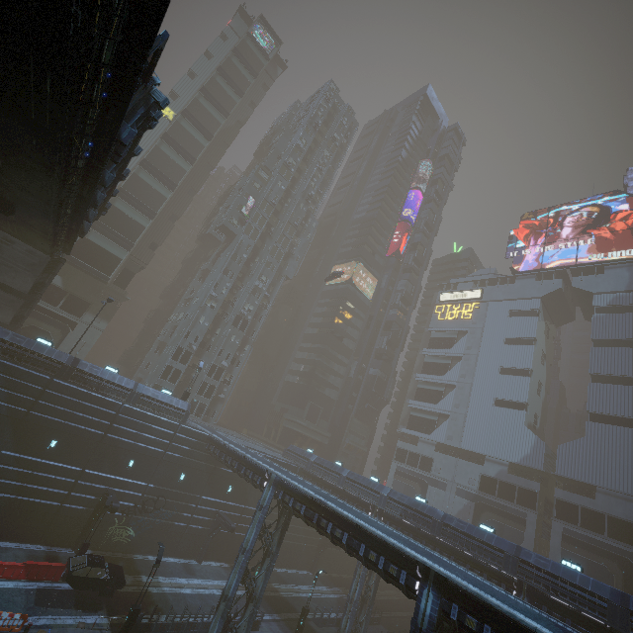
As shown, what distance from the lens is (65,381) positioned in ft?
90.1

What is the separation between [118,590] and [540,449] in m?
54.1

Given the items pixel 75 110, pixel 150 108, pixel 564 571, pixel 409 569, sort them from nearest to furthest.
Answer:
pixel 75 110
pixel 150 108
pixel 409 569
pixel 564 571

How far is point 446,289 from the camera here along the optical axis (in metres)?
77.4

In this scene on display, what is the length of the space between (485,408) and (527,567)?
115 feet

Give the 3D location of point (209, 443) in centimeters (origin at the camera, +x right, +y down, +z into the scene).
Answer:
(-1161, 1375, 3425)

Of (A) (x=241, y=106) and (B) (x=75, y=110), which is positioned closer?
(B) (x=75, y=110)

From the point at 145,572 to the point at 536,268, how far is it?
247 feet

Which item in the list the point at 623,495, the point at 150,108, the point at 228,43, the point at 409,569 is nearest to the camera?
the point at 150,108

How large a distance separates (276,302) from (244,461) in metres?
53.4

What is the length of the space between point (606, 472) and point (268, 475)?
45.4 metres

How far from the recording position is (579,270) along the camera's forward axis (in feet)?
189

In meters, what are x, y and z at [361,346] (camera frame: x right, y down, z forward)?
(10.39, 6.96, 73.06)

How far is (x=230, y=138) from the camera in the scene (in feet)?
196

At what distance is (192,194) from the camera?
180ft

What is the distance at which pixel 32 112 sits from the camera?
901 cm

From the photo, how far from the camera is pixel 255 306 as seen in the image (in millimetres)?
55688

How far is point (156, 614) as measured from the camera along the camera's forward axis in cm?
2195

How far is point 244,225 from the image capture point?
2205 inches

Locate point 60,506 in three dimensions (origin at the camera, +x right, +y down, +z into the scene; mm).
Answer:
(-21647, 16120, 26797)

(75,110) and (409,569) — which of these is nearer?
(75,110)

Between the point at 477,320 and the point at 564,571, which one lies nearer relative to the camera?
the point at 564,571

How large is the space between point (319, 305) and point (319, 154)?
3313 cm
